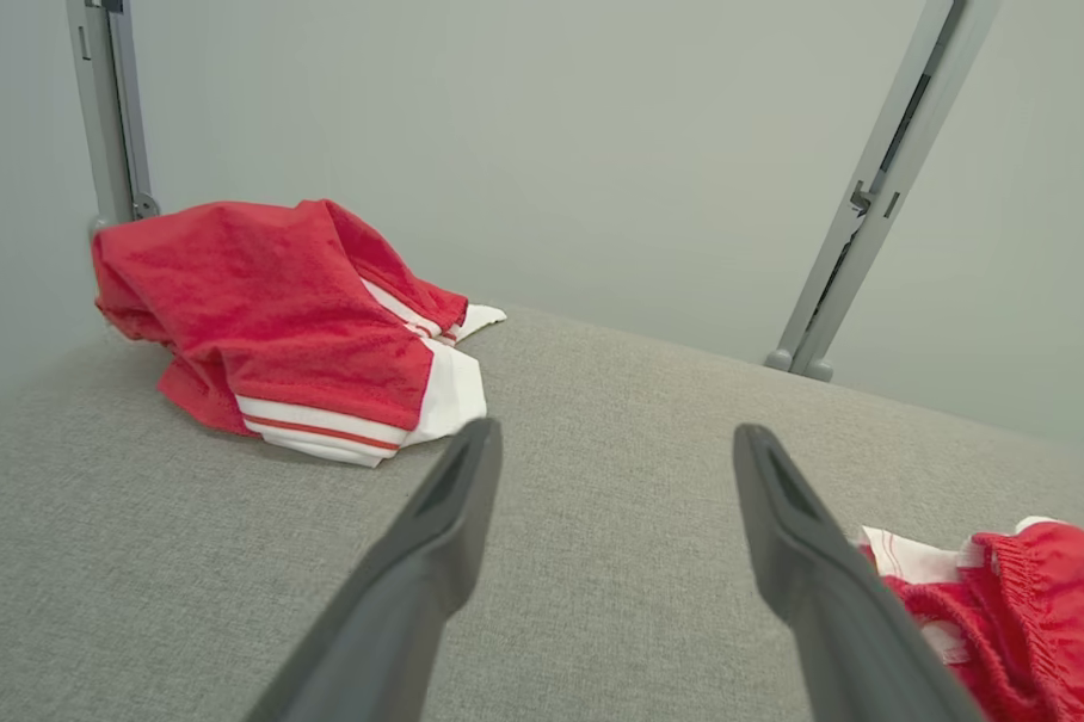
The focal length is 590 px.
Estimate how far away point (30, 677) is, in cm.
19.1
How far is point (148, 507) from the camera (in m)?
0.253
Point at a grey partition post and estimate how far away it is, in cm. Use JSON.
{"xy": [930, 55], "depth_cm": 69.3}
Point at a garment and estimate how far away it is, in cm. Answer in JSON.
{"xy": [309, 335], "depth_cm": 28.2}
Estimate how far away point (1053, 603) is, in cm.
27.5
